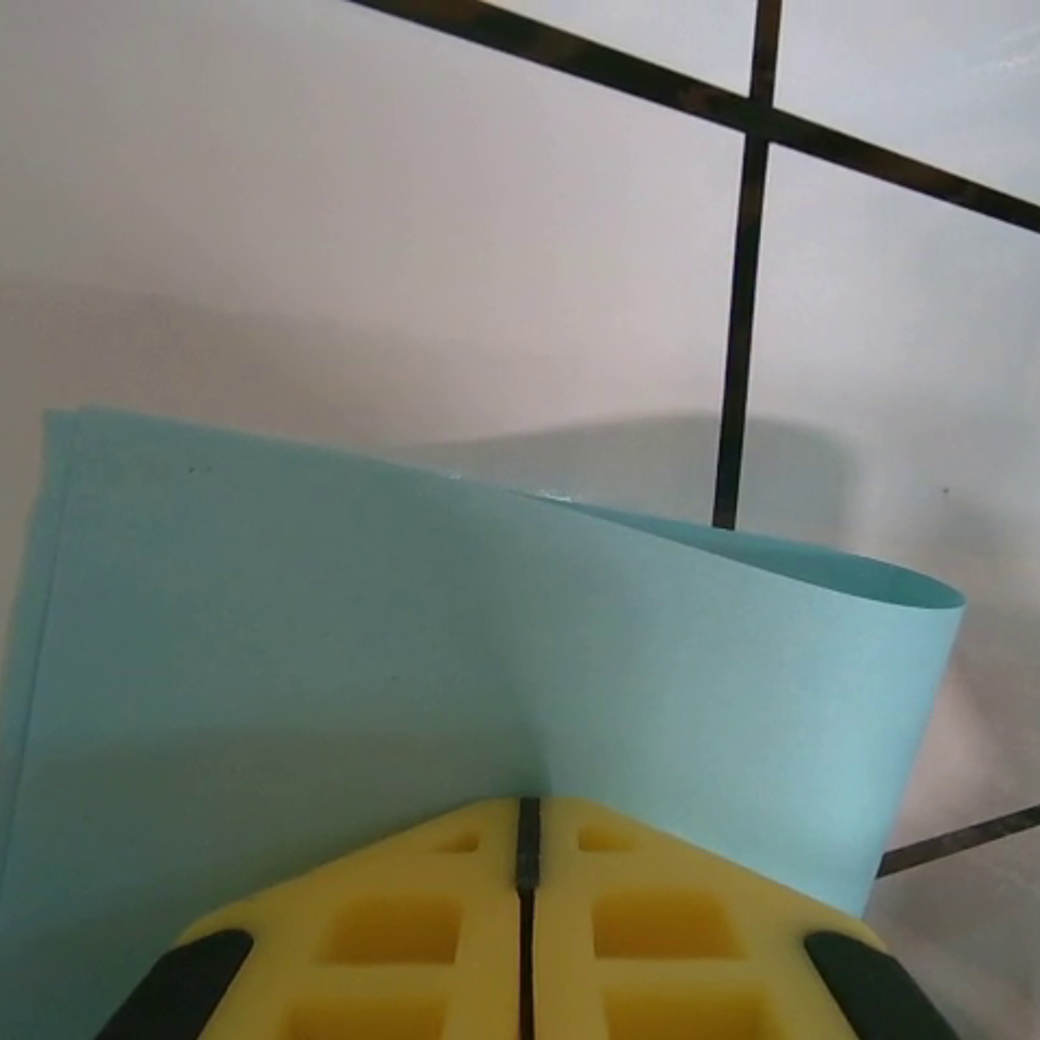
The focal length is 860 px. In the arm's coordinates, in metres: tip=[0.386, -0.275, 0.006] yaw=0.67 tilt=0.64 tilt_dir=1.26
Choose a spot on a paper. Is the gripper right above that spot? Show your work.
Paper: pixel (289, 651)
Where the gripper would land: (520, 832)
Error right in the picture ≈ -0.026 m
Error up in the picture ≈ 0.024 m
Picture right, in the arm's axes = (cos(yaw), sin(yaw)) = (cos(0.67), sin(0.67)) = (0.784, 0.621)
Picture up, in the arm's axes = (-sin(yaw), cos(yaw)) = (-0.621, 0.784)
Move = error right × picture right + error up × picture up = -0.026 × (0.784, 0.621) + 0.024 × (-0.621, 0.784) = (-0.035, 0.003) m
Goal = tip + move = (0.386, -0.275) + (-0.035, 0.003) = (0.351, -0.272) m
Length of the move = √((-0.035)² + 0.003²) = 0.035 m
Lined up (within 0.02 m)? 0.035 ≥ 0.02, so no
